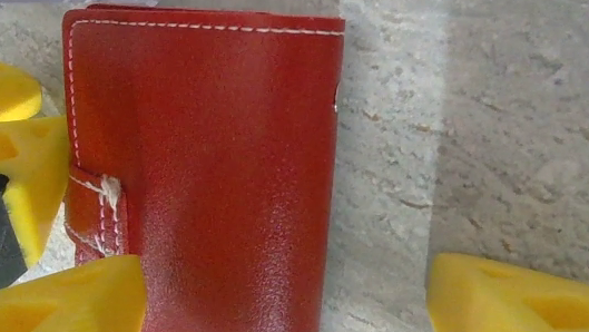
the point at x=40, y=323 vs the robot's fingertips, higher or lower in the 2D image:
Lower.
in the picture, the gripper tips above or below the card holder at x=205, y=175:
Below.
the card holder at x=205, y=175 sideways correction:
2 centimetres to the left.
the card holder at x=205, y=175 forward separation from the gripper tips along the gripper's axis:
1 centimetre.
